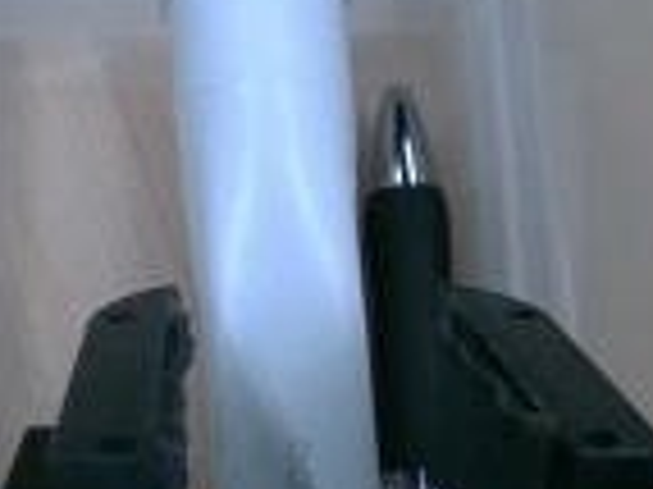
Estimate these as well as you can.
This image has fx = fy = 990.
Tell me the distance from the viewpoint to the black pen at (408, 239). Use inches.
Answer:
Roughly 5.4 inches
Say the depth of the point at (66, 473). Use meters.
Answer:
Roughly 0.072 meters
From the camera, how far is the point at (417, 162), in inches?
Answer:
Roughly 5.8 inches
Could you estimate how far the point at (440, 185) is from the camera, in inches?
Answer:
Roughly 5.9 inches
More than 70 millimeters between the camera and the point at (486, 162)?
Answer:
Yes
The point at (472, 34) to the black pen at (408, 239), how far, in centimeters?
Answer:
Roughly 4.1 centimeters
